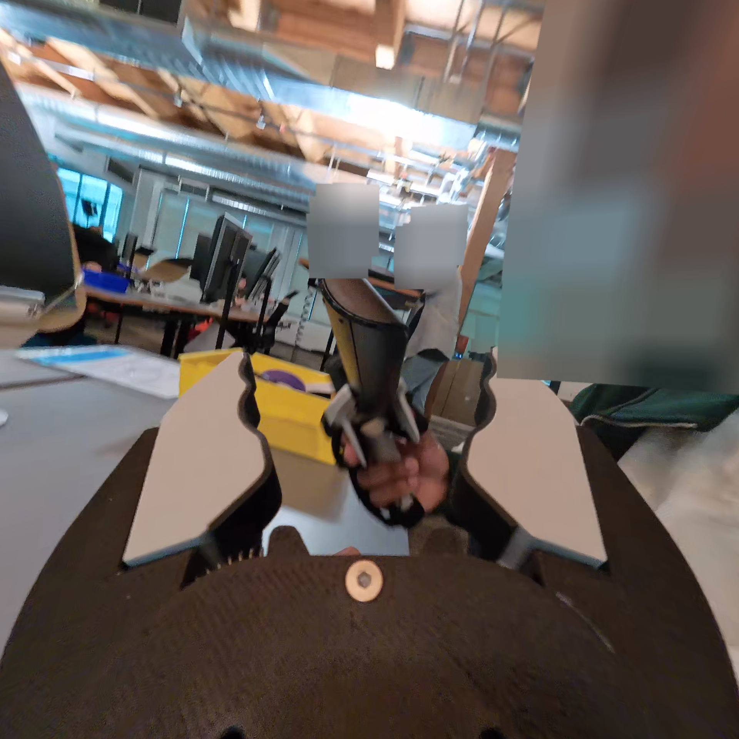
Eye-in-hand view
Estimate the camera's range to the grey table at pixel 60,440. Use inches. 14.1 in
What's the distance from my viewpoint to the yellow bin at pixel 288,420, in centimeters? 47.8 cm
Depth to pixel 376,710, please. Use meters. 0.038 m
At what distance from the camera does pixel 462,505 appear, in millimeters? 72 mm
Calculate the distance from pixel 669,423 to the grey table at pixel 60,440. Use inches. 23.8 in
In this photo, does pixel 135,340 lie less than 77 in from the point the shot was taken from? no
